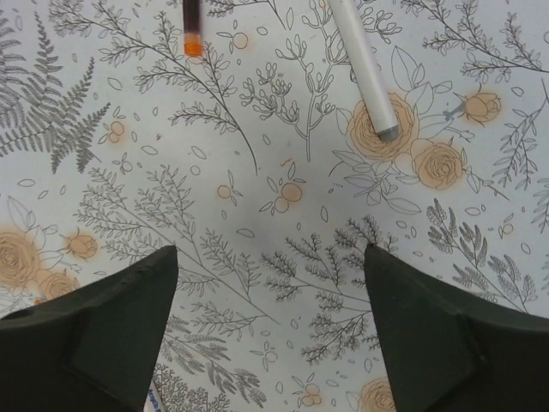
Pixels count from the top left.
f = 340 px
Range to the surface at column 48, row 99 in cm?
Roughly 21.2 centimeters.
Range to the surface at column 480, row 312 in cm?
Roughly 7.7 centimeters.
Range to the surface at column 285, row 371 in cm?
Roughly 23.0 centimeters.
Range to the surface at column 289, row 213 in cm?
Roughly 21.0 centimeters.
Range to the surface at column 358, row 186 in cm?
Roughly 20.4 centimeters.
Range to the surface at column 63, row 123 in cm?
Roughly 21.4 centimeters.
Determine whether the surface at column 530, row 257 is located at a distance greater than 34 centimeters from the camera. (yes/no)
no
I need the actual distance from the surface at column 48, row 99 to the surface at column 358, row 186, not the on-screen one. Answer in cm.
20.2 centimeters
